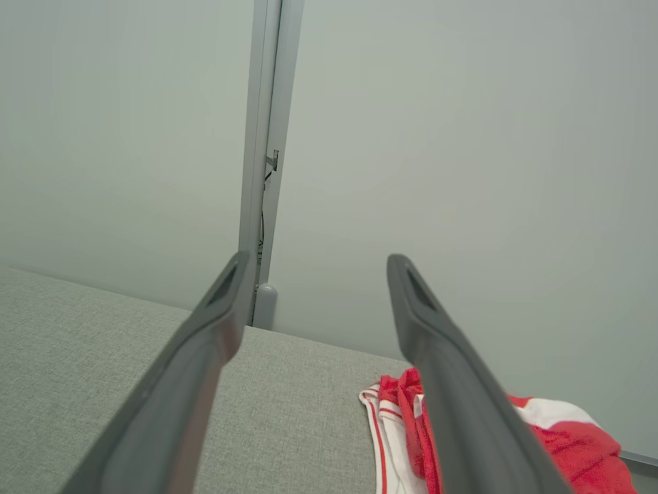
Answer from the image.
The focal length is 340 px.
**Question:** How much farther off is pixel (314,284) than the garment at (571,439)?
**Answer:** It's 41.5 cm deeper.

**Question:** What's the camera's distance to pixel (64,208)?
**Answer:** 64.6 cm or so.

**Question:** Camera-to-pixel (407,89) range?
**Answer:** Maybe 47.2 cm.

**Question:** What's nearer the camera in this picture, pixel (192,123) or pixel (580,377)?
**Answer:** It looks like pixel (192,123) is nearer.

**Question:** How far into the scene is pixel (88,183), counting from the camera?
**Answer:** It's 61.4 cm away.

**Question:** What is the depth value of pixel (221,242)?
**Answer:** Close to 62.7 cm.

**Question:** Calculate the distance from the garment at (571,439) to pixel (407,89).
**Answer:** roughly 43.5 cm

